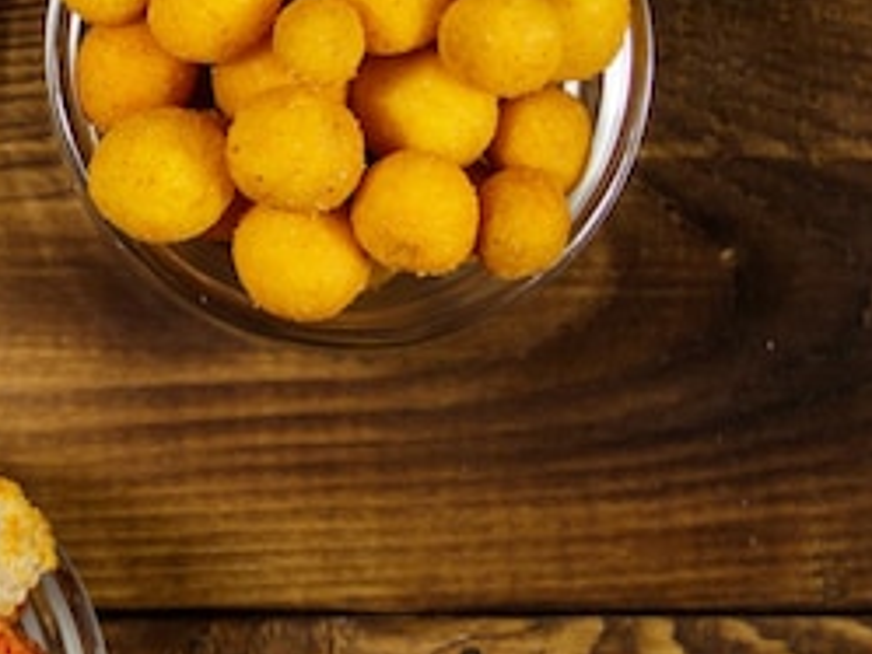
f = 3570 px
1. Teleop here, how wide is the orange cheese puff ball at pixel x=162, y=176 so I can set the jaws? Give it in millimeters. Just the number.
22
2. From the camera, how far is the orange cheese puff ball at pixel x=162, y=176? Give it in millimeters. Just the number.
581
